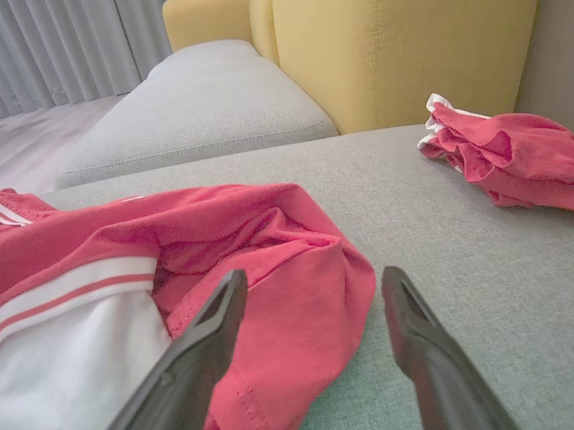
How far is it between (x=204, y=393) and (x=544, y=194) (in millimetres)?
267

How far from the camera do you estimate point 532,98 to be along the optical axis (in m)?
0.598

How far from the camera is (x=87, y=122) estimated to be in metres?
2.629

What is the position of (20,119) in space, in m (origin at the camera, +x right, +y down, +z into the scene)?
(-2.402, -0.857, 3.217)

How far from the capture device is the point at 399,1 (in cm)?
51.9

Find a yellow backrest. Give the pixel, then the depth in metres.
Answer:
(391, 42), 0.547 metres

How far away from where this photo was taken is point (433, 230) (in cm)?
24.3

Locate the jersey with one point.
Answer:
[79, 239]

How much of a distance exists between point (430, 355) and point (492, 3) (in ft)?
2.127

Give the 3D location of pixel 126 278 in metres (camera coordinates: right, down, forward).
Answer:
(-0.077, 0.031, 0.164)

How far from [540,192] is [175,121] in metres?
0.651

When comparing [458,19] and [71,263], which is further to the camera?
[458,19]

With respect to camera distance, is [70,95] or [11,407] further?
[70,95]

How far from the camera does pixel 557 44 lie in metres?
0.536

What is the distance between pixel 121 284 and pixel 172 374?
106 mm

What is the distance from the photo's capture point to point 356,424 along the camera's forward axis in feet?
0.459

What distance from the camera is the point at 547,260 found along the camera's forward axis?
0.670 feet

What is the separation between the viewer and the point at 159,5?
3.313 meters

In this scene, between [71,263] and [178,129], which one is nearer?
[71,263]
